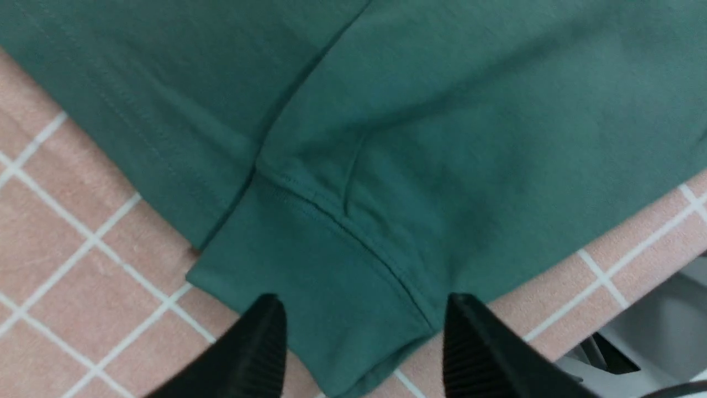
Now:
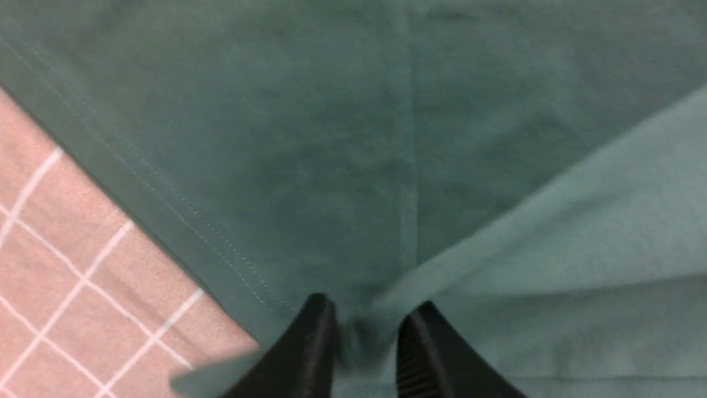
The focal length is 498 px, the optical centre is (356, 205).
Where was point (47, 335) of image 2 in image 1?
out of view
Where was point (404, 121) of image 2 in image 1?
out of view
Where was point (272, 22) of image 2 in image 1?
out of view
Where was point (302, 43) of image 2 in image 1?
out of view
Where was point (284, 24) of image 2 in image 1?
out of view
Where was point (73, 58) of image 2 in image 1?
out of view
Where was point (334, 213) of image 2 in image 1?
out of view
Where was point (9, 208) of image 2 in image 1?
out of view
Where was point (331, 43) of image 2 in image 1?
out of view
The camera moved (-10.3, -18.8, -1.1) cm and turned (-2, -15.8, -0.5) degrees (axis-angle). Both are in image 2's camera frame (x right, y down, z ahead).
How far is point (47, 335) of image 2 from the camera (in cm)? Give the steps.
Same point in image 1: out of view, so can't triangulate
Depth by eye ≈ 23.0 cm
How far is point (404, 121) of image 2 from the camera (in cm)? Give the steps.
Same point in image 1: out of view, so can't triangulate
Depth by eye ≈ 16.2 cm
